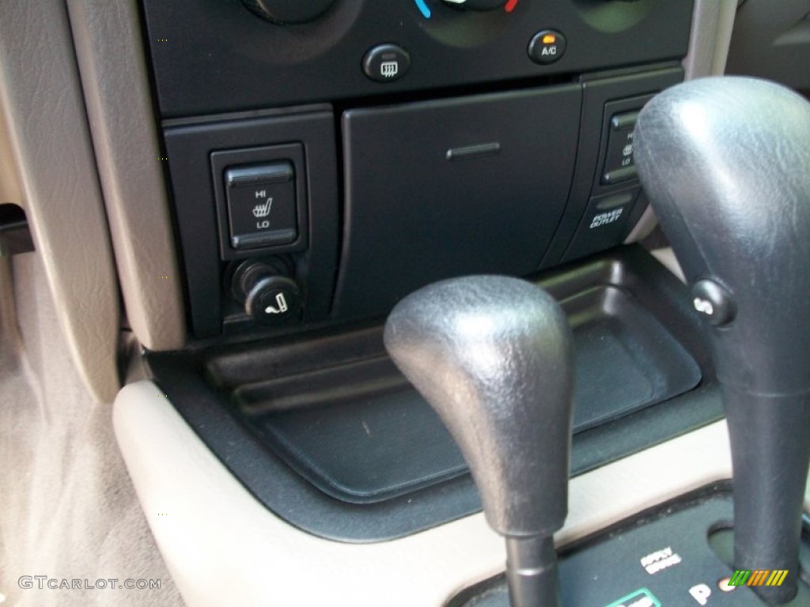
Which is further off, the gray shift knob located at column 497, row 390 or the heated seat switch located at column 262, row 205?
the heated seat switch
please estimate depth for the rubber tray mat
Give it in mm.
508 mm
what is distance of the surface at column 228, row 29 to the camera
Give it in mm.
428 mm
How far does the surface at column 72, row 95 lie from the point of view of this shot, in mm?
431 mm
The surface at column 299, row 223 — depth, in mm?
475 mm
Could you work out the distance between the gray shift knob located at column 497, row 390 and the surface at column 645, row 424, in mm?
147 mm
